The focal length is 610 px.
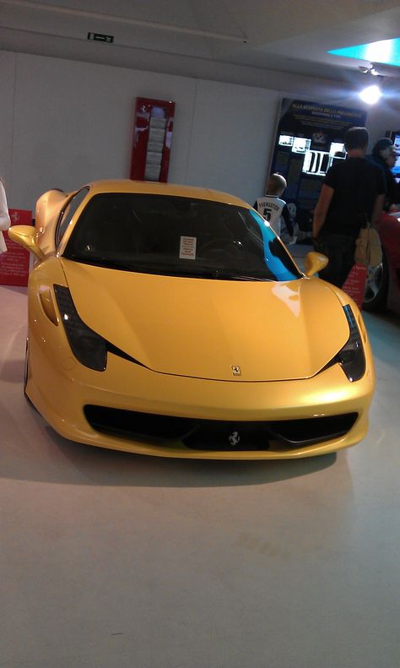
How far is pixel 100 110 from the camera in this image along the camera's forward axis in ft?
26.8

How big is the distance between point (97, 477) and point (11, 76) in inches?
269

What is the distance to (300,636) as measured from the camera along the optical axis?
1.76 metres

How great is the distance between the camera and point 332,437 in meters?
2.61

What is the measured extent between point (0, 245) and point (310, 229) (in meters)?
6.23

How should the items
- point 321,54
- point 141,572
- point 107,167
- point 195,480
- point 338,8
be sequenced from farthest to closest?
1. point 107,167
2. point 321,54
3. point 338,8
4. point 195,480
5. point 141,572

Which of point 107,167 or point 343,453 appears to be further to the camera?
point 107,167

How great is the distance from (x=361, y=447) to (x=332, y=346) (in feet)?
2.15

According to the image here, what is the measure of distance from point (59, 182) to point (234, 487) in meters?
6.77

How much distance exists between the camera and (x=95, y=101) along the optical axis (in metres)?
8.10

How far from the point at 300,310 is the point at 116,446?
1.13 meters

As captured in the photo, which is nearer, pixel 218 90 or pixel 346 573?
pixel 346 573

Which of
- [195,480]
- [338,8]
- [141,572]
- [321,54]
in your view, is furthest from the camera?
[321,54]

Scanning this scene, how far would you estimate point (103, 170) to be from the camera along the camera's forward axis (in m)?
8.45

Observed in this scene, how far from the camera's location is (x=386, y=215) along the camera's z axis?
5.69 metres

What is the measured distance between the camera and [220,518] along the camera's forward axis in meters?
2.29

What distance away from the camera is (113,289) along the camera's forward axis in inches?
110

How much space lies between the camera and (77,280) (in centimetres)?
279

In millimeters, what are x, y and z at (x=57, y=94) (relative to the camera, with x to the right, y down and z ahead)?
(-1851, -3120, 7938)

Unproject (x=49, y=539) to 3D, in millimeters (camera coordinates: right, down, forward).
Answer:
(-505, 687, 2043)

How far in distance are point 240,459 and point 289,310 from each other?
81 cm

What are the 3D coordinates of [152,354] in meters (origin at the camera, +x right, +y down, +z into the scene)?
(-0.19, 0.08, 2.44)

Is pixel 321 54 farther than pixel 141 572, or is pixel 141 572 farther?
pixel 321 54
